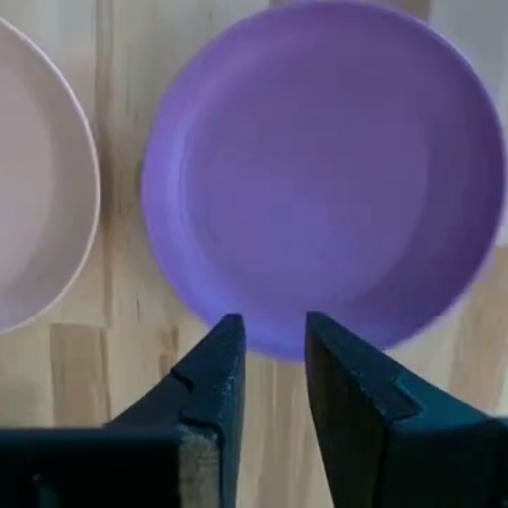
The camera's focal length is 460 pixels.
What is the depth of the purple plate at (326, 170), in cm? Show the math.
True size ≈ 19.5 cm
Edges: (143, 204), (503, 152)
Apparent size = sqrt((503 - 143)^2 + (204 - 152)^2) = 364 px
Depth = focal length * true size / apparent size = 460 * 19.5 / 364 = 24.6 cm
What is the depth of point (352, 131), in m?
0.260
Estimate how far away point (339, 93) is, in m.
0.255
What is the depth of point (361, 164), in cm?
26.4
